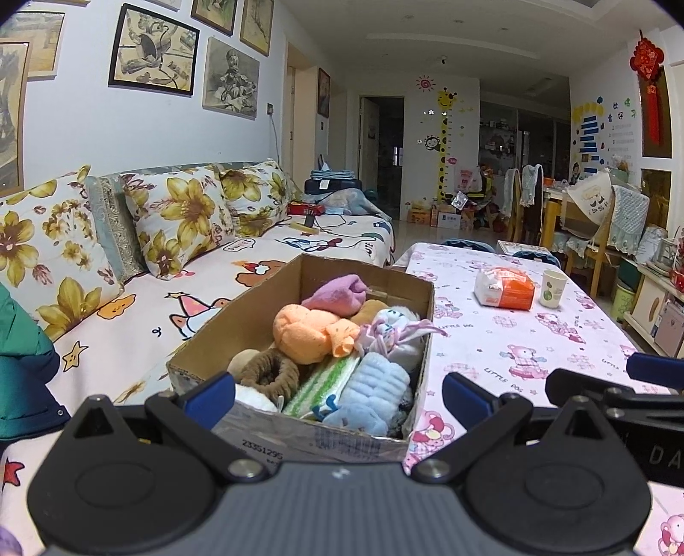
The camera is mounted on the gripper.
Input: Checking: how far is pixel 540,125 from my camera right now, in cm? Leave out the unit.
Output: 359.2
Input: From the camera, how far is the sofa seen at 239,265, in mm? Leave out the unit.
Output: 1002
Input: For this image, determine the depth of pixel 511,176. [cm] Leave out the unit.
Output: 230.8
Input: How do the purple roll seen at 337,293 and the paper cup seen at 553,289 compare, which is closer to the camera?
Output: purple roll
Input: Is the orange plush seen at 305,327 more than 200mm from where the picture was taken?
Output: yes
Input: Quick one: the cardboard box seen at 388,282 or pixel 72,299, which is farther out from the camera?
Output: pixel 72,299
